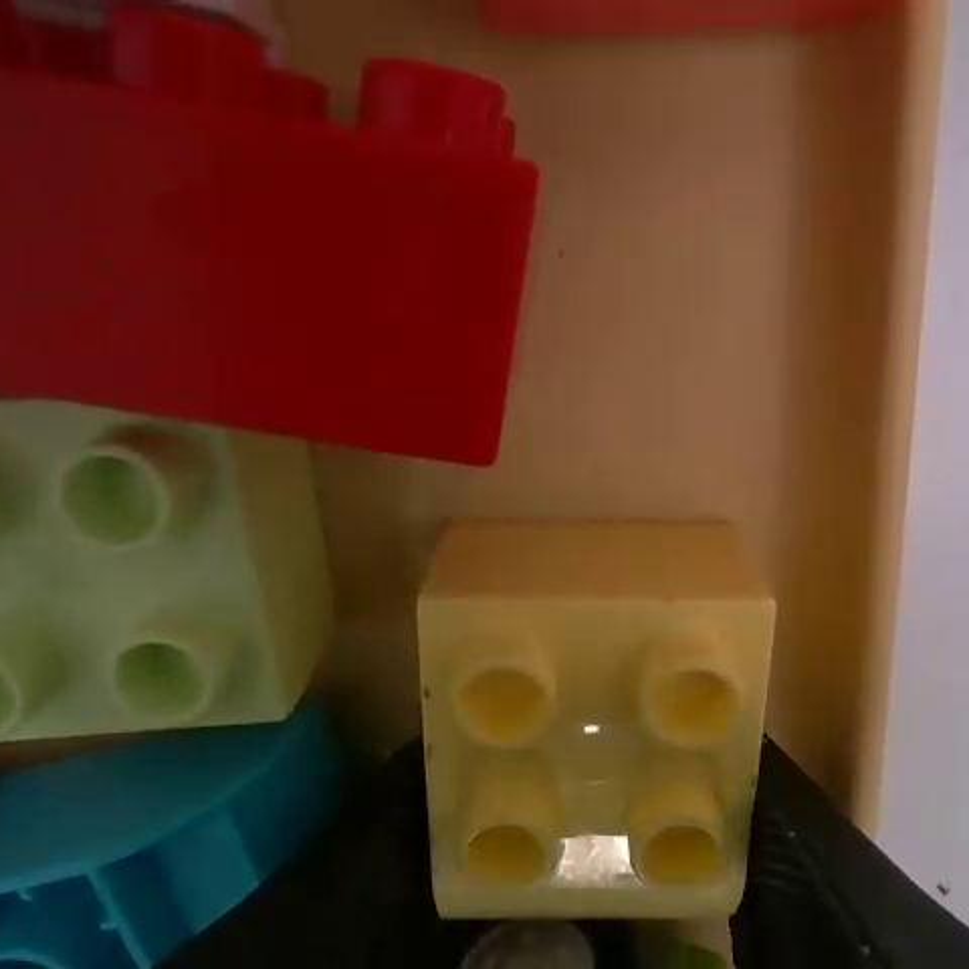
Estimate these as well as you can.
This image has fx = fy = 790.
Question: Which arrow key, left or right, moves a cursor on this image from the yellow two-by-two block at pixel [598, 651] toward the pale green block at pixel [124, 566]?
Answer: left

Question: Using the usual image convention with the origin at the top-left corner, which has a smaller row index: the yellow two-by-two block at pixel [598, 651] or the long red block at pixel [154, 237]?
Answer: the long red block

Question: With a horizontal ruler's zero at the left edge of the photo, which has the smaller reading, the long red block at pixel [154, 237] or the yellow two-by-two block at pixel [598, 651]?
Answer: the long red block

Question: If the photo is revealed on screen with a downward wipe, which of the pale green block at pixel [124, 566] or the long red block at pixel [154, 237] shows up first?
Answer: the long red block

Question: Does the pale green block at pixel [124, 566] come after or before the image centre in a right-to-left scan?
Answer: after

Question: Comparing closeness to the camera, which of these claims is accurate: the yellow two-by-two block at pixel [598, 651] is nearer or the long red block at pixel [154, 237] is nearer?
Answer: the long red block is nearer

